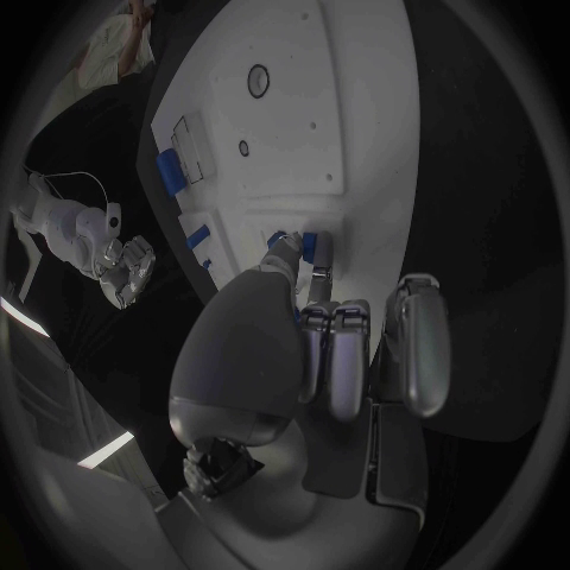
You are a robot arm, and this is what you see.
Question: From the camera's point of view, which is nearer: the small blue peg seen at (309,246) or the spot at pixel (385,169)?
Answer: the spot at pixel (385,169)

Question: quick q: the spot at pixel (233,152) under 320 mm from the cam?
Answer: yes

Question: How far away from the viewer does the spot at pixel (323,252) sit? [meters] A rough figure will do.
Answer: 0.12 m

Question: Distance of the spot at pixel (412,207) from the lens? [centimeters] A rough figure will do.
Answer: 9 cm

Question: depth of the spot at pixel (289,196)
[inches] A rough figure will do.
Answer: 5 in

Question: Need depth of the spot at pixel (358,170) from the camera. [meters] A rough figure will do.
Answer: 0.09 m

